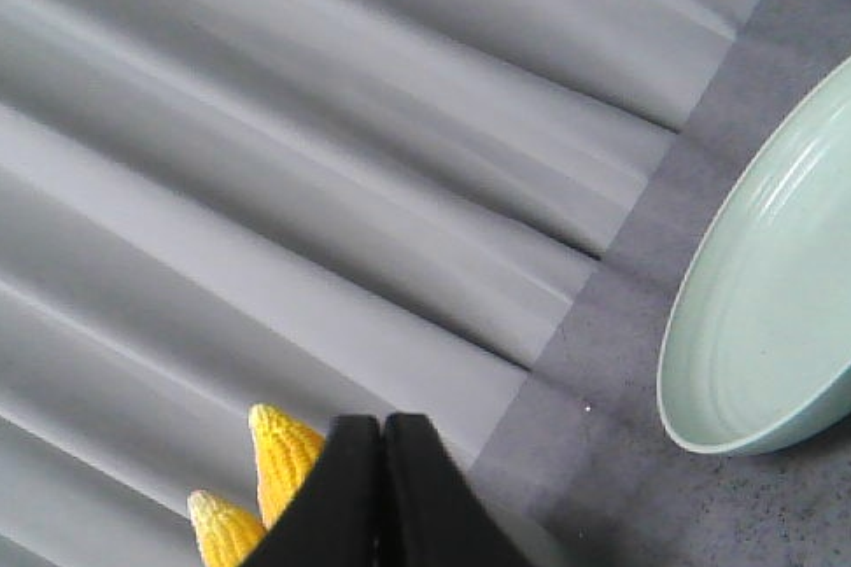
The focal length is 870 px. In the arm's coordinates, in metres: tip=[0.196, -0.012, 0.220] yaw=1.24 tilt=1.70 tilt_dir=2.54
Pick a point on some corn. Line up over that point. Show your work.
Corn: at (286, 447)
Going straight down, the gripper lands: below the picture
Error right in the picture ~ -0.103 m
Error up in the picture ~ 0.344 m
Picture right, in the arm's axes = (cos(yaw), sin(yaw)) = (cos(1.24), sin(1.24)) = (0.325, 0.946)
Picture up, in the arm's axes = (-sin(yaw), cos(yaw)) = (-0.946, 0.325)
Move = error right * picture right + error up * picture up = -0.103 * (0.325, 0.946) + 0.344 * (-0.946, 0.325) = (-0.359, 0.014) m
New position = tip + move = (0.196, -0.012) + (-0.359, 0.014) = (-0.163, 0.002) m
Distance to move = sqrt((-0.359)**2 + 0.014**2) = 0.359 m
Lined up before moving (within 0.02 m)? 0.359 >= 0.02, so no
